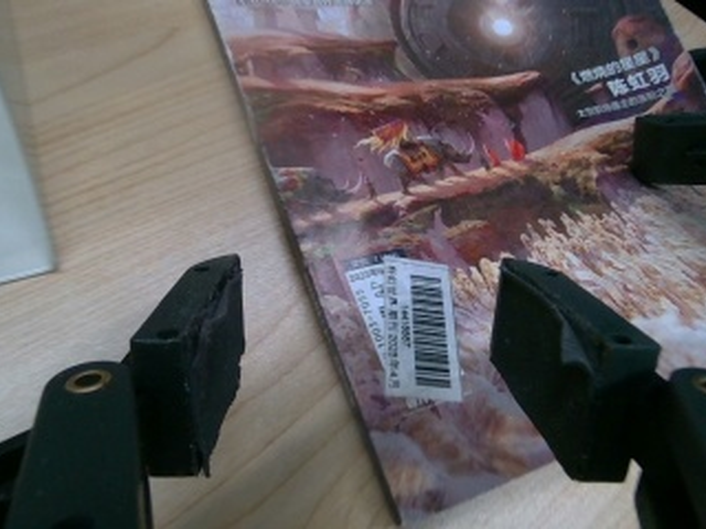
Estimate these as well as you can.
Who's closer to the camera, the surface at x=523, y=111 or the surface at x=634, y=303?
The surface at x=634, y=303
How far from the camera would you say the surface at x=587, y=309 is in cm? No need to be exact.
Roughly 8 cm
camera to the surface at x=510, y=188 longer than camera to the surface at x=351, y=428? Return a boolean.
True
need distance the surface at x=587, y=309 to the surface at x=510, y=188
In cm, please. No need to be exact.
Roughly 10 cm
How far is the surface at x=232, y=470 from where the picture was taken in cm? No need to be exact.
Roughly 11 cm
In this picture, how far from the camera is the surface at x=89, y=210 in cm? No need to be exact.
Roughly 13 cm
Measure how far the surface at x=523, y=111 and the surface at x=634, y=303 are from each other. In cm, please. No need to be exact.
Roughly 8 cm
